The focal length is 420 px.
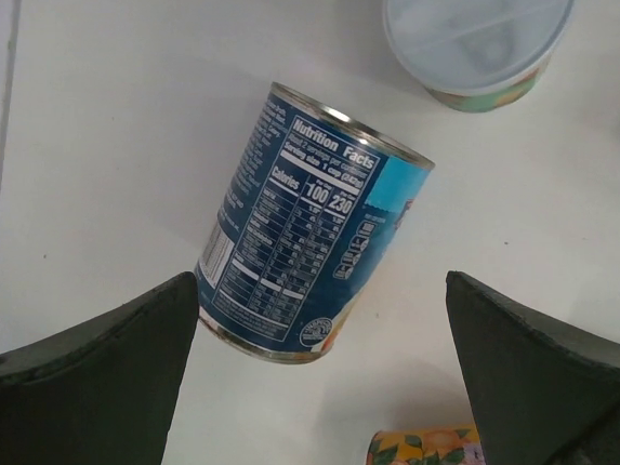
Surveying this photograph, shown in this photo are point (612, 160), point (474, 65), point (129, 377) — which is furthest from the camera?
point (612, 160)

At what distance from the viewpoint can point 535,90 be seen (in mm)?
202

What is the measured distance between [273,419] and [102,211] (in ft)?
0.676

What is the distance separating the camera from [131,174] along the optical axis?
320mm

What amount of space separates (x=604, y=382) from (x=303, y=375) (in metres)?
0.229

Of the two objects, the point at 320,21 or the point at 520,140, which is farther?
the point at 320,21

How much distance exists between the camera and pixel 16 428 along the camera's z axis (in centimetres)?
6.5

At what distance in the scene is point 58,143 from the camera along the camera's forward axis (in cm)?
35.1

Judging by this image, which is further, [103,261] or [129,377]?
[103,261]

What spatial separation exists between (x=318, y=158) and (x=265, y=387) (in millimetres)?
186

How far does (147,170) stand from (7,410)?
0.271 m

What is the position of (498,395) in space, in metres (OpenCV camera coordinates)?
(0.047, 0.041, 0.103)

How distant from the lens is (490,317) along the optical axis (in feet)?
0.352

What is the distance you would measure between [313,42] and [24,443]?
0.237m

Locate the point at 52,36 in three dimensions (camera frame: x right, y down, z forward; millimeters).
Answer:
(-206, -157, 341)

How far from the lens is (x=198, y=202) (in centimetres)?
29.6

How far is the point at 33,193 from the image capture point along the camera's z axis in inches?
14.61

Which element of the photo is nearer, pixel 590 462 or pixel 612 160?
pixel 590 462

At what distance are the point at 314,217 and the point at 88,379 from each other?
105 mm

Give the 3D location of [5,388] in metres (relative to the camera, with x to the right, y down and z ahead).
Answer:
(-0.044, 0.023, 0.062)

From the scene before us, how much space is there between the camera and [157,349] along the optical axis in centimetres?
11.5

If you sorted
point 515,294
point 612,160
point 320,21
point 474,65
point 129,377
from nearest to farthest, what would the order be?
point 129,377 < point 474,65 < point 612,160 < point 515,294 < point 320,21

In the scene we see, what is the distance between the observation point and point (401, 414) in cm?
25.0
